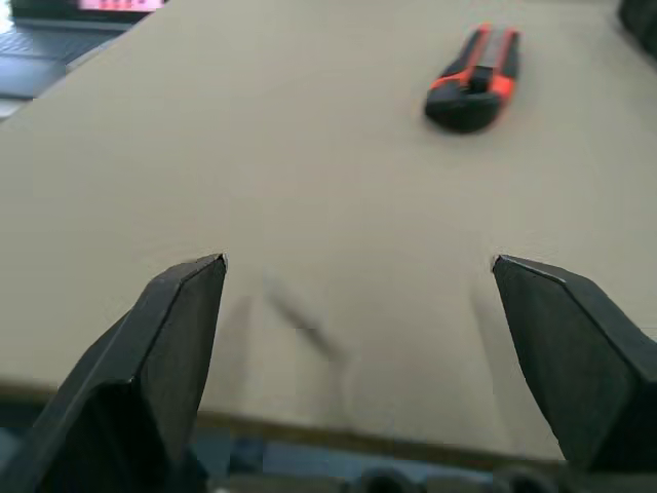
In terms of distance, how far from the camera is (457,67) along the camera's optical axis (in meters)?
0.204

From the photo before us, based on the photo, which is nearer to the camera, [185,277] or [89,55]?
[185,277]

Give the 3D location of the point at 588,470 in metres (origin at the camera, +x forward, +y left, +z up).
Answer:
(0.066, -0.044, -0.037)

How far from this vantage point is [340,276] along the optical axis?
0.130m

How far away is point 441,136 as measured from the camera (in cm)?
18.7

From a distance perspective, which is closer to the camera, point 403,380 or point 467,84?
point 403,380

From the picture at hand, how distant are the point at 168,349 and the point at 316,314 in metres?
0.060

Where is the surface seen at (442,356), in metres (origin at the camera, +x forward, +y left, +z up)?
(0.111, -0.032, -0.030)

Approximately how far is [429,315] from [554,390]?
0.046m

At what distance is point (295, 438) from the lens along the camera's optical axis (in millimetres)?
103

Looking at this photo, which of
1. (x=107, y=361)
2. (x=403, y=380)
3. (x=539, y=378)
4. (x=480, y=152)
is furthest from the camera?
(x=480, y=152)

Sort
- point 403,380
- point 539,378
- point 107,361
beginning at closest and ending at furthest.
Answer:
point 107,361 → point 539,378 → point 403,380

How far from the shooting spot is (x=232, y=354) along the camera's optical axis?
0.114m

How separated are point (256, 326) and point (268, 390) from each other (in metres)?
0.020

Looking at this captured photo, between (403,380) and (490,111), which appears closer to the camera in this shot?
(403,380)

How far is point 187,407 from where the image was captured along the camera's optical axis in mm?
74

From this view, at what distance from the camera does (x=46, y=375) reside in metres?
0.111

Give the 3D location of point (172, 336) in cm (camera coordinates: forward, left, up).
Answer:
(6.8, 2.6, -1.5)

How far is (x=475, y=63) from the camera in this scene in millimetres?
201

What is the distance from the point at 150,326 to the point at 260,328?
0.186 feet

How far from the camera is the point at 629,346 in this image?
6.1 cm

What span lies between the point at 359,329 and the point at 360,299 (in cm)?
1.0
